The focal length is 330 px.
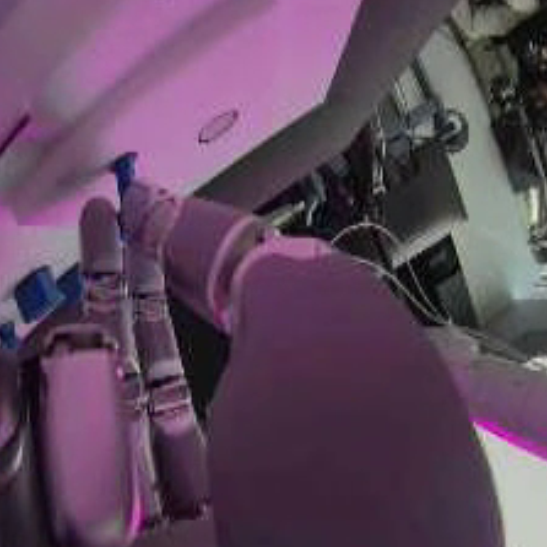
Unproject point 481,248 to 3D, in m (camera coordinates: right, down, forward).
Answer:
(1.926, -0.220, 2.762)

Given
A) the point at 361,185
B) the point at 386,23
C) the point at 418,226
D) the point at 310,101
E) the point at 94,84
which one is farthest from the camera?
the point at 418,226

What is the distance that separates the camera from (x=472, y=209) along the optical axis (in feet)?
8.862

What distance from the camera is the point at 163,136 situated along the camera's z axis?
0.426ft

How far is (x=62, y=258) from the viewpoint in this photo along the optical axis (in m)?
0.161

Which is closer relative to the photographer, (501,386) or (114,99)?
(114,99)

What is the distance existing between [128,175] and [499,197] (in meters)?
3.366

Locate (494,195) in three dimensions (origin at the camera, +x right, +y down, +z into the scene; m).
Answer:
(2.019, -0.609, 2.676)

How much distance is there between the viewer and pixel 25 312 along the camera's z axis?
0.142m

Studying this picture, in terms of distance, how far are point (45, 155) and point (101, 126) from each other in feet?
0.065

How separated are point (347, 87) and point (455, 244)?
117.40 inches

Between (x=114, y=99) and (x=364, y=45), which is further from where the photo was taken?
(x=364, y=45)

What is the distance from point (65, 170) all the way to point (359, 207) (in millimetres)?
693

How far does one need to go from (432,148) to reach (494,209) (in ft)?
5.799

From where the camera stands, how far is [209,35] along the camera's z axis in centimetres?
9.6

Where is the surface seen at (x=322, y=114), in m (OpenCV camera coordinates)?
(0.047, -0.117, 0.294)

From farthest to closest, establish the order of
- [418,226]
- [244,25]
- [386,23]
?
[418,226]
[386,23]
[244,25]

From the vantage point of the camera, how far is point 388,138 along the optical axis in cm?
147.2

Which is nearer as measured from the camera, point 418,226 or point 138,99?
point 138,99

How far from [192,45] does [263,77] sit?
0.208 ft

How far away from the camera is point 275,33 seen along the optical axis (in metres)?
0.123

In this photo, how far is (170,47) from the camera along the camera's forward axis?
88 millimetres

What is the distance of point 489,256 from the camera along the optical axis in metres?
2.759
